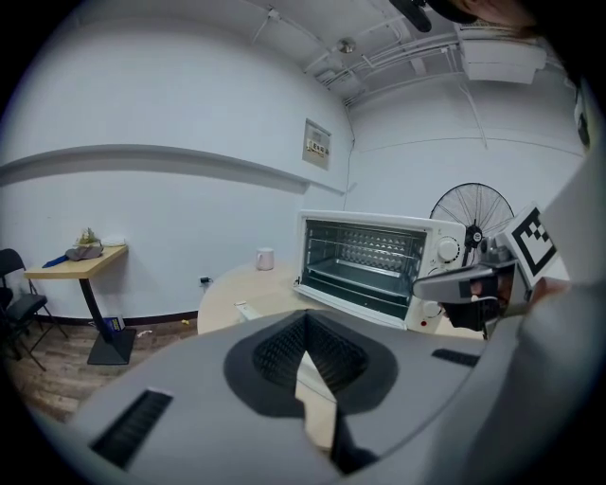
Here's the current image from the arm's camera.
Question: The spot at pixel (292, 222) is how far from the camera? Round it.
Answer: Approximately 1.60 m.

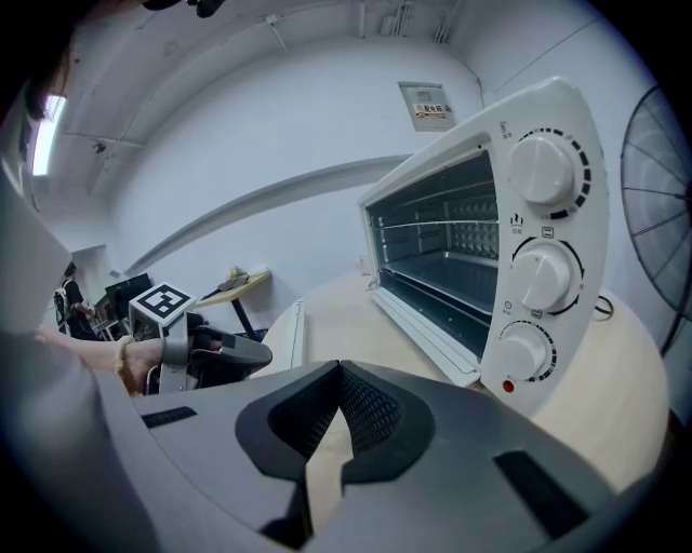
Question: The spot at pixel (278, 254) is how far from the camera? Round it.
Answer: Approximately 1.43 m.

